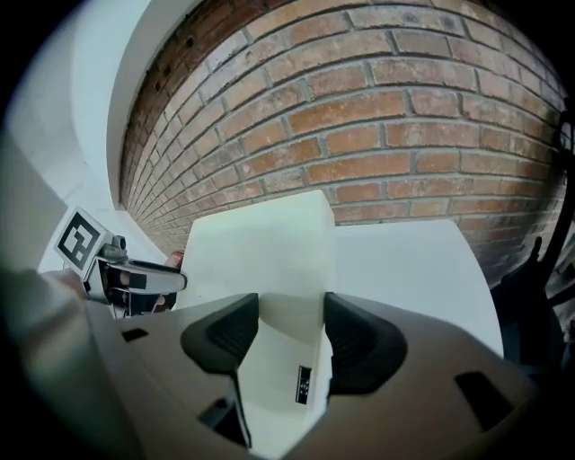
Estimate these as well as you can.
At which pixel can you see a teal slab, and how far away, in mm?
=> not found
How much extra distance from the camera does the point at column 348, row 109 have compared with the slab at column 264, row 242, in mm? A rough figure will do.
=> 67 millimeters
